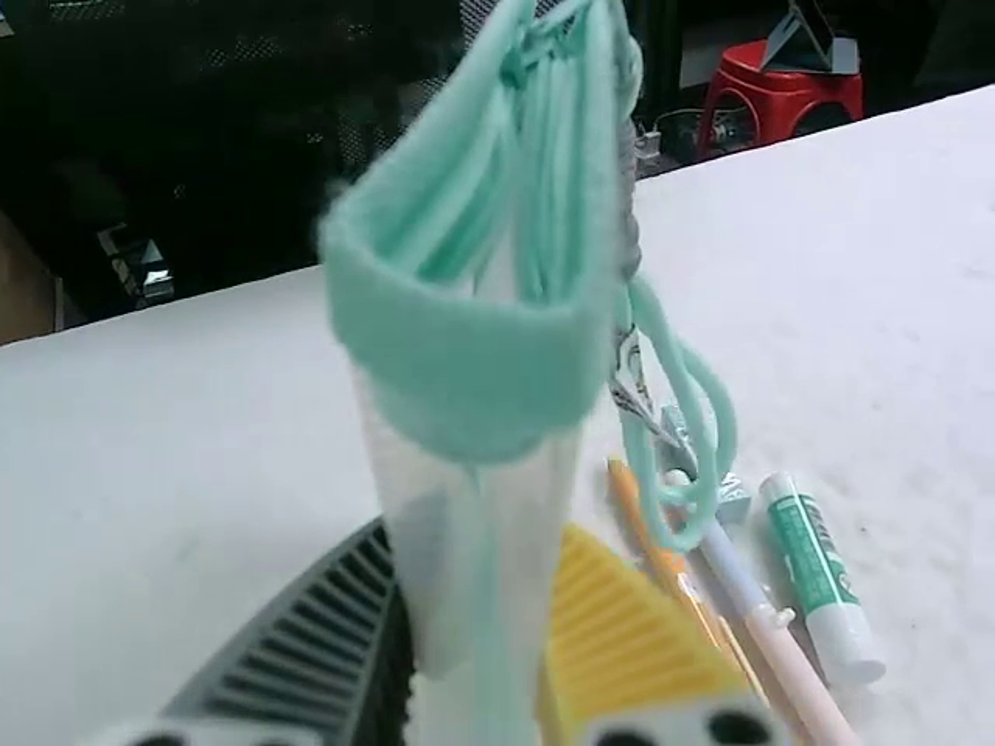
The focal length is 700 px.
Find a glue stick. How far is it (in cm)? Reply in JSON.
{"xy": [848, 653], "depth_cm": 23.4}
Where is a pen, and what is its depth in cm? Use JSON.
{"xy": [669, 566], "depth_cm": 27.0}
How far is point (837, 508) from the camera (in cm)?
29.3
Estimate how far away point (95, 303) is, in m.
1.324
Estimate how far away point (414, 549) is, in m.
0.101
